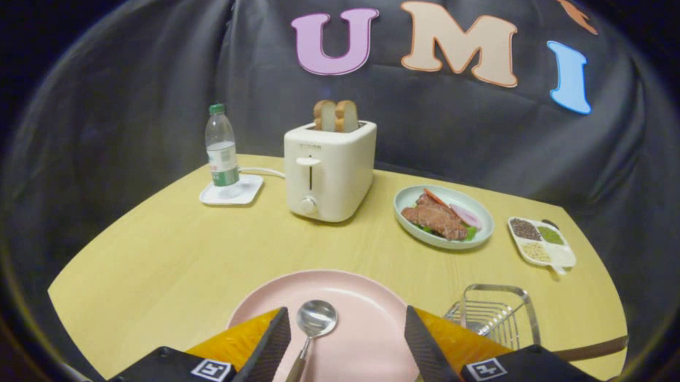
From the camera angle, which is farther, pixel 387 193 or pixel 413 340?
pixel 387 193

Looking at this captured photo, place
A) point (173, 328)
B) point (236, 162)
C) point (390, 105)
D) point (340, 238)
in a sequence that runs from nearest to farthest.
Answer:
point (173, 328)
point (340, 238)
point (236, 162)
point (390, 105)

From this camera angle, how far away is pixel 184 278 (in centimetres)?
27.7

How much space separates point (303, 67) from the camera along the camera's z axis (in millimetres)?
655

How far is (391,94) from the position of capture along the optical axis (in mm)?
615

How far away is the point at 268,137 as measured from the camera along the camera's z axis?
2.679 ft

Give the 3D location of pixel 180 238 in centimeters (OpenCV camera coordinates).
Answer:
(-29.7, 8.9, 35.9)

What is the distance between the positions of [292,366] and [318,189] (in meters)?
0.297

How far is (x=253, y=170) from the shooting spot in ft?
2.038

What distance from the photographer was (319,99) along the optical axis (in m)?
0.692

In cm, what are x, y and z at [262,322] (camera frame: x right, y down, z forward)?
(-4.5, 8.2, 10.8)

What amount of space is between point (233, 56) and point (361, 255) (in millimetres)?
894

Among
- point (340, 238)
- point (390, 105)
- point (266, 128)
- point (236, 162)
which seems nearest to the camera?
point (340, 238)

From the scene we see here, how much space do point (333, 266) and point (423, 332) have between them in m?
0.238

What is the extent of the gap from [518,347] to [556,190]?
0.632m

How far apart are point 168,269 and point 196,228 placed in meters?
0.118

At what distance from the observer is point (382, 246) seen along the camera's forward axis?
364 mm

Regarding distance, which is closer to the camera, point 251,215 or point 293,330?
point 293,330

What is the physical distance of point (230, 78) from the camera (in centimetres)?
73.2

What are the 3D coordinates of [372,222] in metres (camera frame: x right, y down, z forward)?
(0.059, 0.065, 0.421)

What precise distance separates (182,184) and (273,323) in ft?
2.014

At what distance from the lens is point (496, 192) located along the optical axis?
2.045ft

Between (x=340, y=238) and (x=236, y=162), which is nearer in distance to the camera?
(x=340, y=238)
